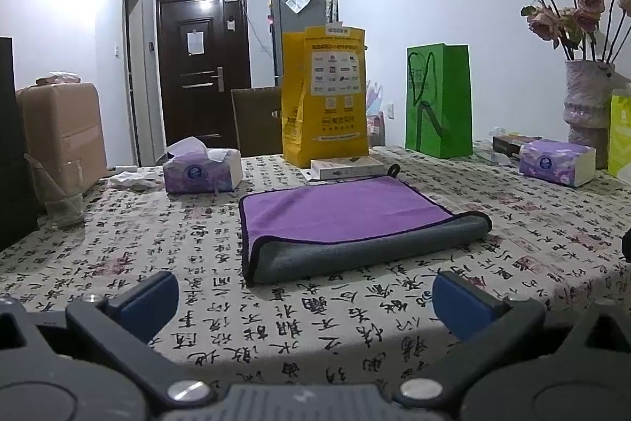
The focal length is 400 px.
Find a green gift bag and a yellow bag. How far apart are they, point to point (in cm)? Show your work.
Green gift bag: pixel (437, 70), depth ≈ 87.4 cm
Yellow bag: pixel (324, 123), depth ≈ 86.1 cm
Difference across the image ≈ 29.7 cm
Depth difference = 87.4 - 86.1 = 1.3 cm
Straight-line distance = sqrt(difference across the image^2 + depth difference^2) = sqrt(29.7^2 + 1.3^2) = 29.7 cm
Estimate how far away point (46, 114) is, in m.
0.582
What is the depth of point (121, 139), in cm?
332.1
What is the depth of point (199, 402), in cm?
5.5
